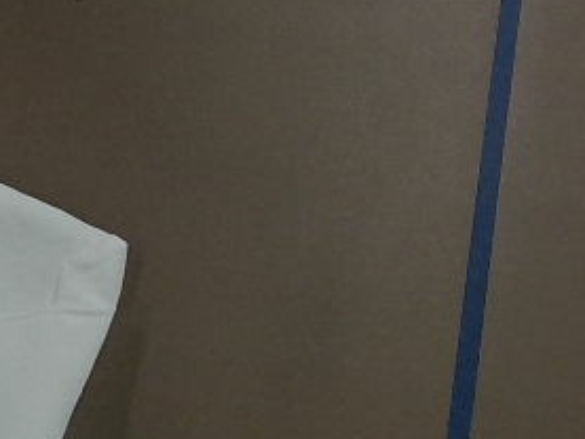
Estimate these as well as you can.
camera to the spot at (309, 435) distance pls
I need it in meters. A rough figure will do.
0.43 m
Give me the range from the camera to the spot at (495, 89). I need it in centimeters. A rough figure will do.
49 cm
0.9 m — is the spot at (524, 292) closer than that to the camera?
yes
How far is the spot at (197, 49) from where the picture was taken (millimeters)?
488 mm
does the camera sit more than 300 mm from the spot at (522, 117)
yes
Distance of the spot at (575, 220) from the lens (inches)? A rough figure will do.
19 in
